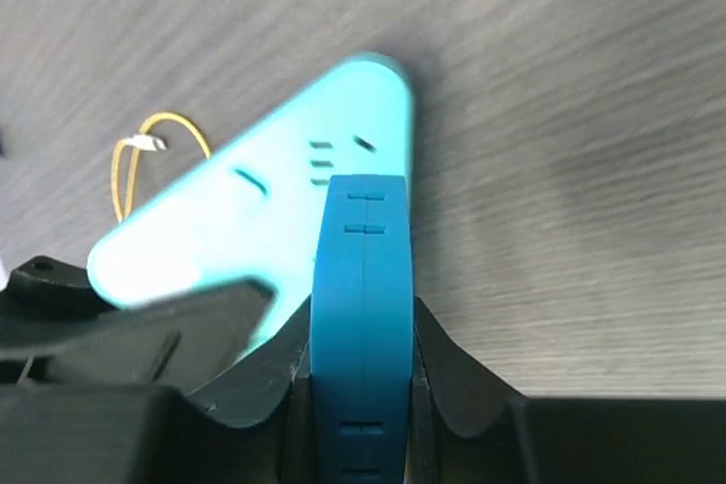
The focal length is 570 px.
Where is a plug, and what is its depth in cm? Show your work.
Location: (361, 254)
Edge pixels: (309, 347), (411, 347)
Size in pixels = 411 - 309 = 102 px
Real size ≈ 1.7 cm
Distance = focal length · real size / size in pixels = 570 · 1.7 / 102 = 9.5 cm
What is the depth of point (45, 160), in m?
0.470
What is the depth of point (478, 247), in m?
0.205
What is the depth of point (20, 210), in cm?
55.0
